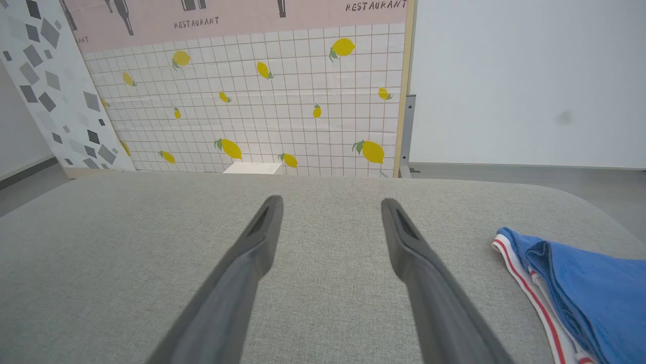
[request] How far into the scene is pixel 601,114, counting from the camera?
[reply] Approximately 89.0 cm.
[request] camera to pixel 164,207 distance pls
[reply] Roughly 40.2 cm.
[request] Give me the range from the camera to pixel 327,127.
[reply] It's 93.4 cm away.
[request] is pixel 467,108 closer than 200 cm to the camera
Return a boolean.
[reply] true
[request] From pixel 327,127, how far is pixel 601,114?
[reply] I get 103.4 cm.
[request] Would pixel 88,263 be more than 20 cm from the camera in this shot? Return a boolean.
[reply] true
